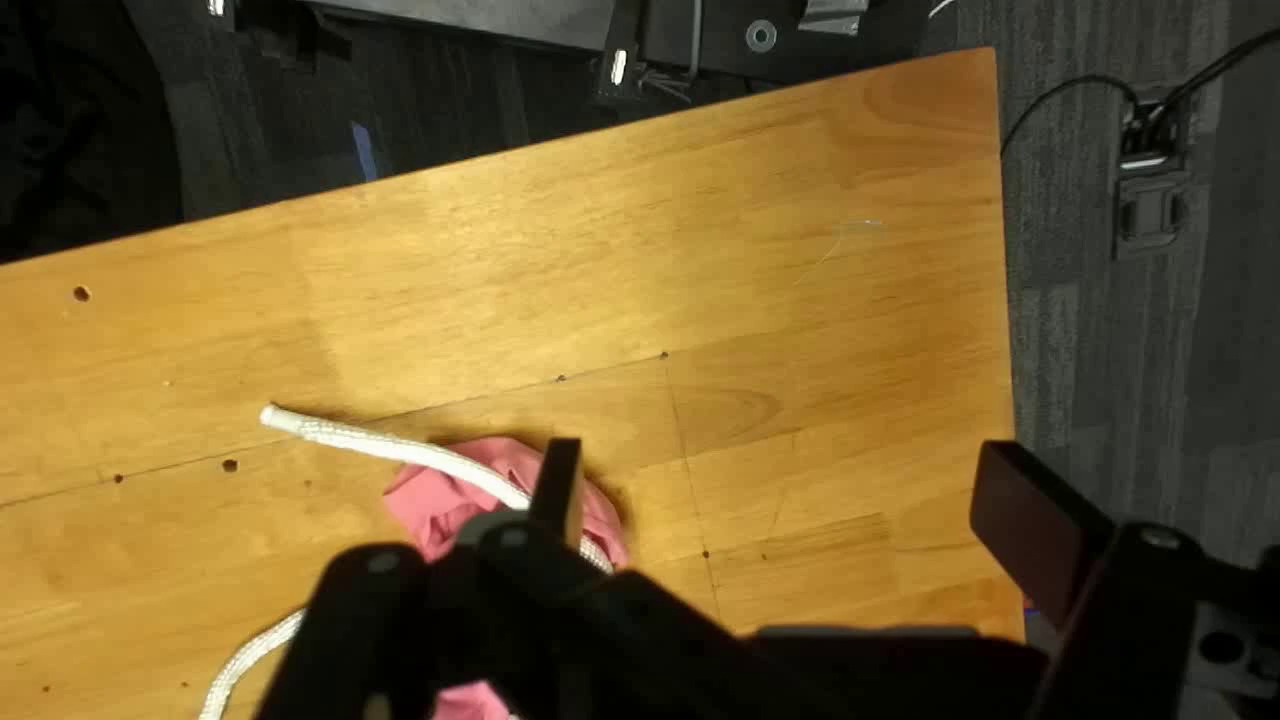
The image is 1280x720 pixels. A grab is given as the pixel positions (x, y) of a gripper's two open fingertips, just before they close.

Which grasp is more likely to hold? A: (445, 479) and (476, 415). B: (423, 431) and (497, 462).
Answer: A

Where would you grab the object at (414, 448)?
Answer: [[384, 466], [483, 415]]

